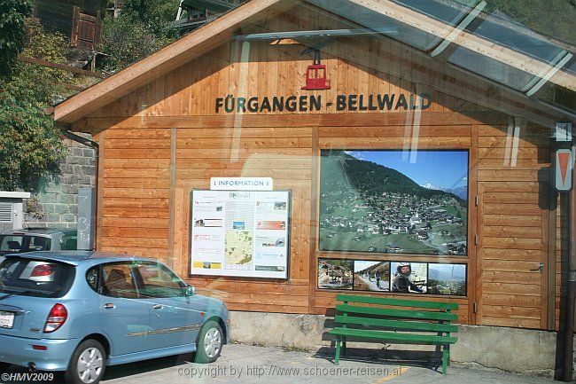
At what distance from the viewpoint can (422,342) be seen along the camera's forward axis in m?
10.2

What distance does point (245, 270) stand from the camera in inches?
441

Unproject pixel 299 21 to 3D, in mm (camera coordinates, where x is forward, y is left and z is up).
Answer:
(11234, -194, 2765)

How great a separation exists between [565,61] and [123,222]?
7345 mm

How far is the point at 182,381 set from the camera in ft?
27.7

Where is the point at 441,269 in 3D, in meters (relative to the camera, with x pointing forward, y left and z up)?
(10.39, -2.31, -1.16)

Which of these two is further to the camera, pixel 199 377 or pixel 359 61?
pixel 359 61

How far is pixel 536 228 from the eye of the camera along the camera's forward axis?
10.0 m

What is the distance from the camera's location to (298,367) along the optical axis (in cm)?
966

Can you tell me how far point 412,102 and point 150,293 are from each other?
494 centimetres

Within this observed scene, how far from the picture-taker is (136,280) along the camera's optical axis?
871 cm

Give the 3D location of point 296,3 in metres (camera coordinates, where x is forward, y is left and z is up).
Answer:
(11.17, -0.14, 3.04)

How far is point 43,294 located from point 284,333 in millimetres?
4323

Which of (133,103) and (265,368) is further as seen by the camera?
(133,103)

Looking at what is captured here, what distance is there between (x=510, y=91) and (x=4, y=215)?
12203 mm

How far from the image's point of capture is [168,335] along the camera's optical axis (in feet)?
29.1

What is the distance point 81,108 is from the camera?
1165 centimetres

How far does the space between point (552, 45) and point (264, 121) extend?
14.8 feet

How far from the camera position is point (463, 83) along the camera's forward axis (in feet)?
34.3

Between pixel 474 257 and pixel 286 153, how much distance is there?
334 cm

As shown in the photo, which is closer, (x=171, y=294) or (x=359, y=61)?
(x=171, y=294)
